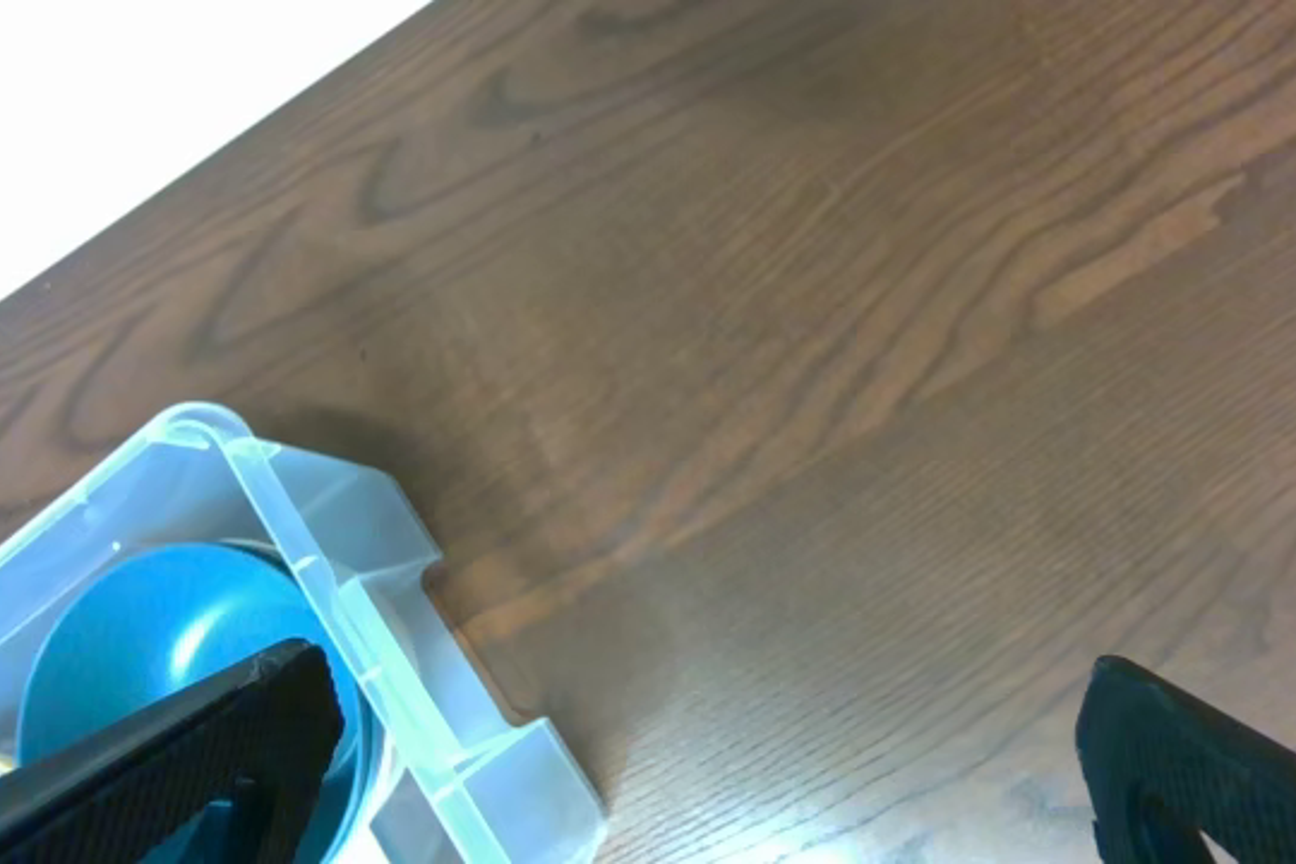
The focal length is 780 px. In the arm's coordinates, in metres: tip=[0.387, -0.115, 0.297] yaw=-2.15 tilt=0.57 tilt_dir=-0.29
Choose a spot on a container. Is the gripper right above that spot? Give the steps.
Container: at (488, 802)
Spot straight below the gripper: (805, 569)
Offset right in the image ~ -0.123 m
Offset up in the image ~ -0.091 m
Image right, in the arm's axes = (cos(yaw), sin(yaw)) = (cos(-2.15), sin(-2.15)) = (-0.547, -0.837)
Image up, in the arm's axes = (-sin(yaw), cos(yaw)) = (0.837, -0.547)
Move = offset right * image right + offset up * image up = -0.123 * (-0.547, -0.837) + (-0.091) * (0.837, -0.547) = (-0.009, 0.153) m
Goal = tip + move = (0.387, -0.115) + (-0.009, 0.153) = (0.378, 0.038) m
Length of the move = sqrt((-0.009)**2 + 0.153**2) = 0.153 m
Lined up (within 0.02 m)? 0.153 >= 0.02, so no
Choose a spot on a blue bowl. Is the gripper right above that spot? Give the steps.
Blue bowl: at (193, 603)
Spot straight below the gripper: (805, 569)
Offset right in the image ~ -0.305 m
Offset up in the image ~ -0.021 m
Image right, in the arm's axes = (cos(yaw), sin(yaw)) = (cos(-2.15), sin(-2.15)) = (-0.547, -0.837)
Image up, in the arm's axes = (-sin(yaw), cos(yaw)) = (0.837, -0.547)
Move = offset right * image right + offset up * image up = -0.305 * (-0.547, -0.837) + (-0.021) * (0.837, -0.547) = (0.149, 0.267) m
Goal = tip + move = (0.387, -0.115) + (0.149, 0.267) = (0.536, 0.152) m
Length of the move = sqrt(0.149**2 + 0.267**2) = 0.306 m
Lined up (within 0.02 m)? 0.306 >= 0.02, so no
